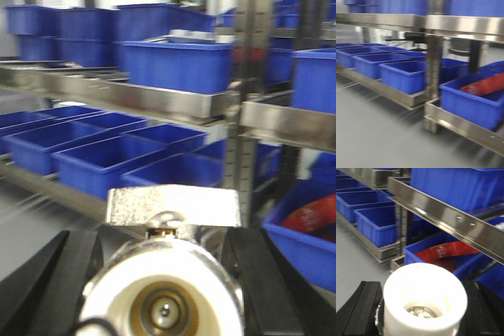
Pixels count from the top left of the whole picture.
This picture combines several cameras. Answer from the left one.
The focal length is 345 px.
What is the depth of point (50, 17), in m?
2.186
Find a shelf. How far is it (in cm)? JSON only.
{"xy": [311, 129], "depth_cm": 90.2}
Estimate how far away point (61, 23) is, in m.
1.946
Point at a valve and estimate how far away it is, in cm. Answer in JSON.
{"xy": [163, 300], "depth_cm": 11.2}
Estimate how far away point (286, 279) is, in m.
0.091
